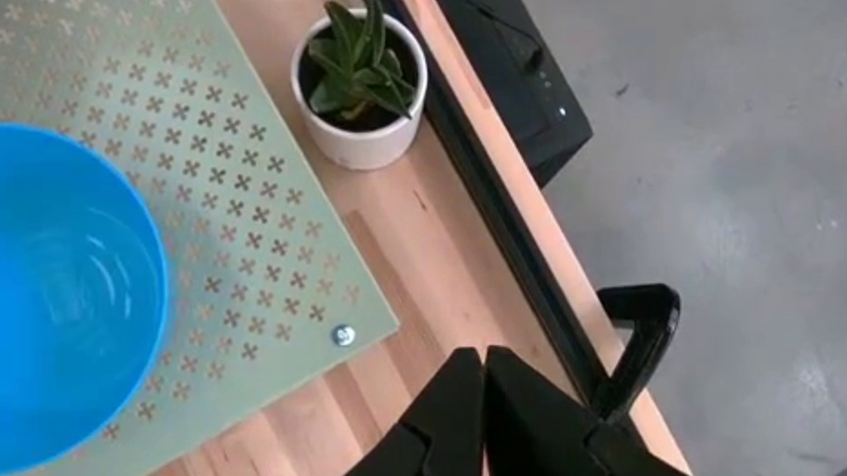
Would the blue bowl at (x=6, y=280) be right of centre in a horizontally flipped copy of this image?
a. yes
b. no
a. yes
If this photo were printed and then turned round through a full circle, which side would the blue bowl at (x=6, y=280) be on, left or right?
a. left
b. right
a. left
